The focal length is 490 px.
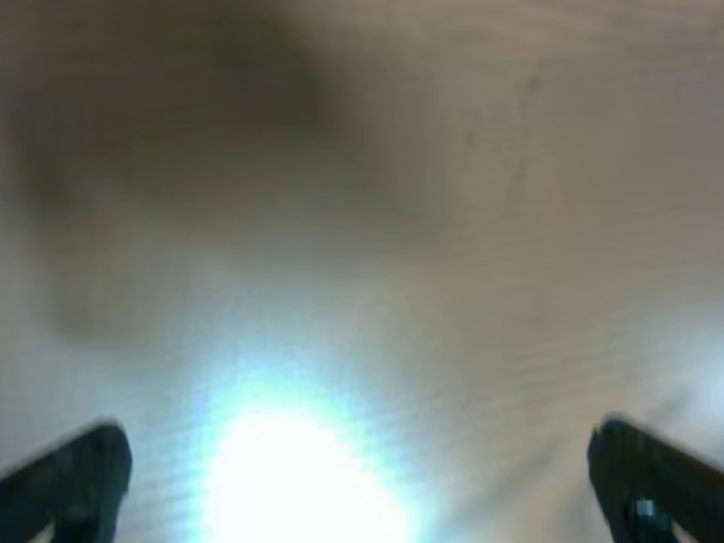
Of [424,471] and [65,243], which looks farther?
[424,471]

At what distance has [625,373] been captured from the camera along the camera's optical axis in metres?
0.24

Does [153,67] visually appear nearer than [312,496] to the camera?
Yes

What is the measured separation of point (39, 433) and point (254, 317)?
7.8cm

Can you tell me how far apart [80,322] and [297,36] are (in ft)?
0.40

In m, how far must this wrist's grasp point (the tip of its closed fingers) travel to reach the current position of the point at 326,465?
0.11

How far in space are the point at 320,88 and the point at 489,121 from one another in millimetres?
72

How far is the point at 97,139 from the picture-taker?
15.7 cm

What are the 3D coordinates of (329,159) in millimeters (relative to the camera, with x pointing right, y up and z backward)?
(-12, 42, -182)

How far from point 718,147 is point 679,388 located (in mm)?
124

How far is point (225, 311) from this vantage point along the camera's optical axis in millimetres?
175

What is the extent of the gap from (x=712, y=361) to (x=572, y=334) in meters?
0.10

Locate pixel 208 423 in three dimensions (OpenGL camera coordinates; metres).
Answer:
(-0.055, -0.055, -0.176)

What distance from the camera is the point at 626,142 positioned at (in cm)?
22.5

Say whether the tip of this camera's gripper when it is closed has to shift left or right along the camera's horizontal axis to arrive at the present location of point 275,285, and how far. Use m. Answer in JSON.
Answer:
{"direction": "left", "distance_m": 0.031}

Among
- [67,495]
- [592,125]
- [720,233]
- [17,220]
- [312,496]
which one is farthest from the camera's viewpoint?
[720,233]

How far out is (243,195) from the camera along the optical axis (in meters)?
0.17

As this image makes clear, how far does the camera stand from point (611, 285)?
22.9 centimetres

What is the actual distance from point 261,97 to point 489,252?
0.11 m

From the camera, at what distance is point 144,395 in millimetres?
168

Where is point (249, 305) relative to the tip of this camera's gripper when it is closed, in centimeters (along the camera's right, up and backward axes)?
(-4.0, 2.2, -8.2)

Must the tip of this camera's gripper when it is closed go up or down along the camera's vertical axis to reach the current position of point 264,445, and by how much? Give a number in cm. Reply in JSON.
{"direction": "down", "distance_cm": 3.1}

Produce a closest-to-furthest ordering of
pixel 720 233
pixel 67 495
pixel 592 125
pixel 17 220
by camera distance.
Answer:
pixel 67 495
pixel 17 220
pixel 592 125
pixel 720 233

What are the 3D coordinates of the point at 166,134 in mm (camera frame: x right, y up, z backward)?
(-66, 46, -164)

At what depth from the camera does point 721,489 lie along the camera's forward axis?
6.5 cm

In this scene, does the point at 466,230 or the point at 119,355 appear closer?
the point at 119,355

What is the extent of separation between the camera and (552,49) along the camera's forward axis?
0.21 meters
